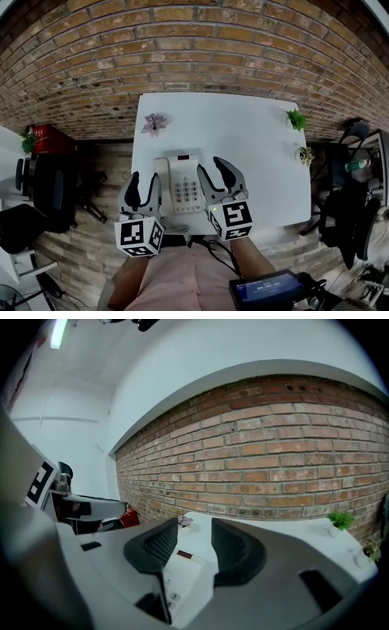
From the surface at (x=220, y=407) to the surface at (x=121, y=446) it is one hundred forty-seven centimetres.
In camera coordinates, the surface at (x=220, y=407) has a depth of forty centimetres.
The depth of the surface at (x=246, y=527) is seven centimetres.
